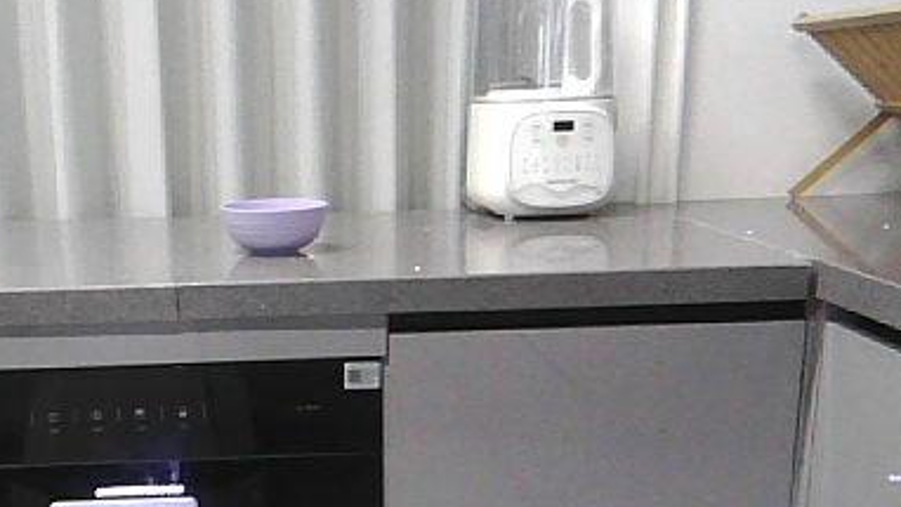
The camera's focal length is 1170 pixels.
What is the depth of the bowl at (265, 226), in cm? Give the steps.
Physical size ≈ 11.5 cm
Opposite edges: (225, 226), (321, 226)
Apparent size = 321 − 225 = 96 px
Distance from the camera = focal length × physical size ÷ apparent size = 1170 × 11.5 ÷ 96 = 140.2 cm
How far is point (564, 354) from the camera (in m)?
1.270
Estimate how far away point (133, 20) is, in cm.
176.3
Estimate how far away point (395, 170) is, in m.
1.826
